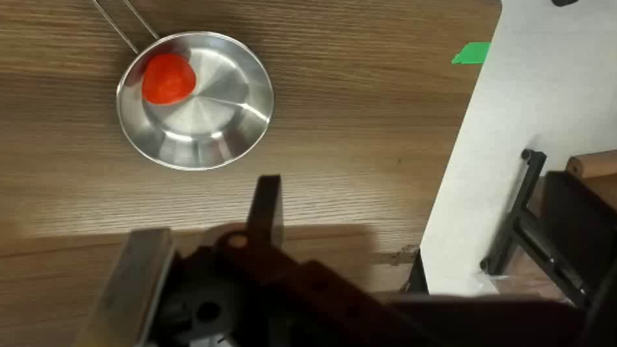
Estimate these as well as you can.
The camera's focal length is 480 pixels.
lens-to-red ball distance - 0.391 m
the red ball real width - 0.043 m
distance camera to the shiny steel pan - 0.452 m
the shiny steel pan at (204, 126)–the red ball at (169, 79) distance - 0.072 m
